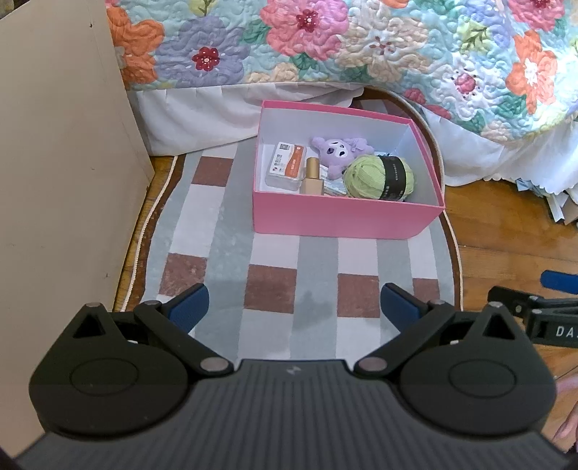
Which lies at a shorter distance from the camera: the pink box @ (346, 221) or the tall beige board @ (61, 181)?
tall beige board
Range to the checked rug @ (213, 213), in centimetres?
42
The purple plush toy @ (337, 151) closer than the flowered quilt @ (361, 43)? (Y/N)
N.
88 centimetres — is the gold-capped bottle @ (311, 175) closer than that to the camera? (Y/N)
Y.
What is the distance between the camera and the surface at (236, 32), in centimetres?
36
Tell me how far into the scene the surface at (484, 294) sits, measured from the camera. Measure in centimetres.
40
